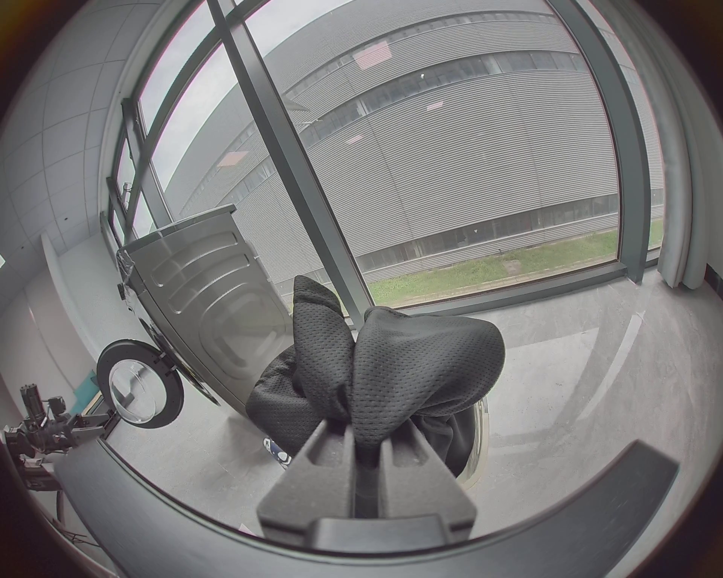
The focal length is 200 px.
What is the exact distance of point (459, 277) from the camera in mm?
894

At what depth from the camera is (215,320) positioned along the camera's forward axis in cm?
47.7

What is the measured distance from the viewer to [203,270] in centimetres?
46.8

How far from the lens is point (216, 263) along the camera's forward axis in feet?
1.66

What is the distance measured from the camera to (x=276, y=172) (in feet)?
2.70

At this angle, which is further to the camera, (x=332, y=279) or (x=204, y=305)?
(x=332, y=279)

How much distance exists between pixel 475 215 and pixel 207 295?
101.1cm

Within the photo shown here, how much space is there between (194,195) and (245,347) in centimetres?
129.5

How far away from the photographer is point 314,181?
2.687ft

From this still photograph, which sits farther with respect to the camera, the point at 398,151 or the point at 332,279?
the point at 332,279

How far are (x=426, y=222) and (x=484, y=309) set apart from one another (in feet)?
1.62

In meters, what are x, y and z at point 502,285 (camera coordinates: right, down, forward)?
(0.690, -0.013, 0.839)

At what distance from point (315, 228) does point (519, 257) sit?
93.0 cm

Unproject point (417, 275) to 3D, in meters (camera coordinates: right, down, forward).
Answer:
(0.276, -0.064, 0.957)

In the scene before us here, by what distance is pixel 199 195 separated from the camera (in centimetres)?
103.3

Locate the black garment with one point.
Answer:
(391, 369)

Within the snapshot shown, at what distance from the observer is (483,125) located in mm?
534

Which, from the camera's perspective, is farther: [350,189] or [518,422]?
[350,189]
